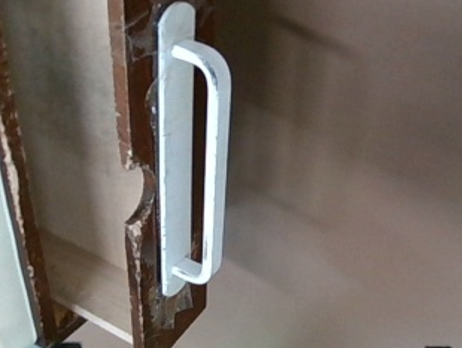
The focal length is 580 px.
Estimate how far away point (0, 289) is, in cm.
38.9
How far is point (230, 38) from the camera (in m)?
0.495
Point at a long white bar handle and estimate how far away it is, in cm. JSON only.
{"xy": [182, 53], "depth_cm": 31.2}
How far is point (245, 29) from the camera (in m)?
0.482
